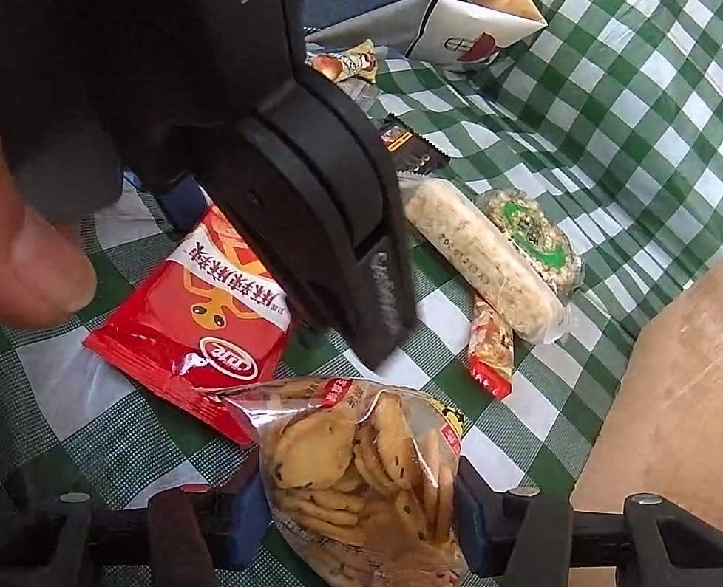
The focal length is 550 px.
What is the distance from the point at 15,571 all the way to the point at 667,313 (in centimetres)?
41.5

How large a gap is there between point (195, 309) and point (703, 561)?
18.0cm

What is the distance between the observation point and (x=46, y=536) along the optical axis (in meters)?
0.073

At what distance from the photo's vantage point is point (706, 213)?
509mm

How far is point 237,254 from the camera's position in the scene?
225 millimetres

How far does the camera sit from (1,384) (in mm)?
148

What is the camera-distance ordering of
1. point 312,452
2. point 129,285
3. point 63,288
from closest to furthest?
point 63,288
point 312,452
point 129,285

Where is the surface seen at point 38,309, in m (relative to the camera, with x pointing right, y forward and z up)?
(-0.050, 0.075, -0.002)

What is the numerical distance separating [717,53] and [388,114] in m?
0.415

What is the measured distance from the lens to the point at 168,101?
8.2cm

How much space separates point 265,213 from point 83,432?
102 millimetres

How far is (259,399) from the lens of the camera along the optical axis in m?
0.128

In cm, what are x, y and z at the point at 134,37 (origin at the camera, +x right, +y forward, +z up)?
(-3.3, 7.0, 3.8)

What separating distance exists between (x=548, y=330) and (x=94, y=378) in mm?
227

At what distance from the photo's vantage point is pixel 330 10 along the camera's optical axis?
1.358ft

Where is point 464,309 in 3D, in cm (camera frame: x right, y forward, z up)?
(5.7, 30.5, -0.9)

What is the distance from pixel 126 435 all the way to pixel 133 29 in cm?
13.2

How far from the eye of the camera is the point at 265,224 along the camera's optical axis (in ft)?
0.367

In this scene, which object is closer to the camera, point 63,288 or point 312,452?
point 63,288

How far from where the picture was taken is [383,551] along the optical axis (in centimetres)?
11.6

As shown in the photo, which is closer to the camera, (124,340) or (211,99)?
(211,99)

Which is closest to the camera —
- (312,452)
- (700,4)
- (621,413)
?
(312,452)
